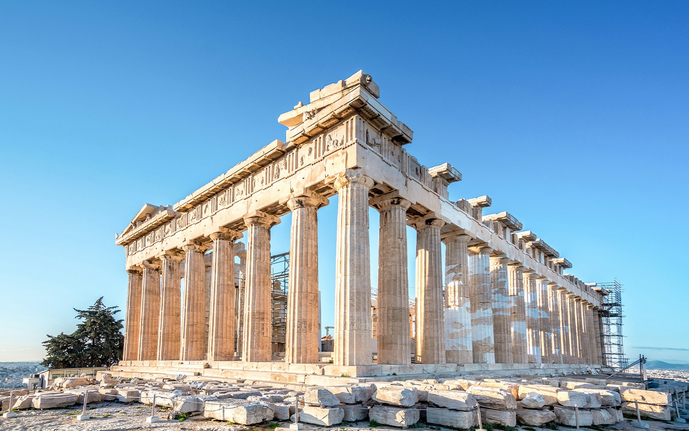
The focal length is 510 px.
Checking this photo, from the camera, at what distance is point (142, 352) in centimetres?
3533

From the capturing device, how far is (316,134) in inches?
869

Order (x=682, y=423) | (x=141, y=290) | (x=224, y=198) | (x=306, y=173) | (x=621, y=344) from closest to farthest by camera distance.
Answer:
1. (x=682, y=423)
2. (x=306, y=173)
3. (x=224, y=198)
4. (x=141, y=290)
5. (x=621, y=344)

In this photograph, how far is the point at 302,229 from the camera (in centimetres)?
2200

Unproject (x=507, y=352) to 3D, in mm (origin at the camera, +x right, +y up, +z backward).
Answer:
(9948, -8361, -31189)

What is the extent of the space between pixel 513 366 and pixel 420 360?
364 inches

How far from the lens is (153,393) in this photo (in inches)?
608

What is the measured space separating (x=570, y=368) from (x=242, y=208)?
98.9 ft

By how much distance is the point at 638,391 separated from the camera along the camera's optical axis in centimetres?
1564

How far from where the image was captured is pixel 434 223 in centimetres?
2524

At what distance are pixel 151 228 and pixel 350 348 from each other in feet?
77.1

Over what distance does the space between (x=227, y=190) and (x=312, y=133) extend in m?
8.82

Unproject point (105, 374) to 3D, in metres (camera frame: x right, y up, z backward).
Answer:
(-15.07, -10.00, -32.15)

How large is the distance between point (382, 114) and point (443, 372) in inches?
440

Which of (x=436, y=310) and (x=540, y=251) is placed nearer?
(x=436, y=310)

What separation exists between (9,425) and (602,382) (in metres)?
19.1

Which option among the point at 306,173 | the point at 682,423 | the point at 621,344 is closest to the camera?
the point at 682,423

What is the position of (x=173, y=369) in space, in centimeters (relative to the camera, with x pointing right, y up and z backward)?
(-941, -846, -2806)

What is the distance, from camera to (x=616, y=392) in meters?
14.4

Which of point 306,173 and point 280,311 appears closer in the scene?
point 306,173

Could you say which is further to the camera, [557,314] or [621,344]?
[621,344]

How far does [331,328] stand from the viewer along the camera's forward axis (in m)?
48.1

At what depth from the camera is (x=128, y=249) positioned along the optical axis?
4140 centimetres
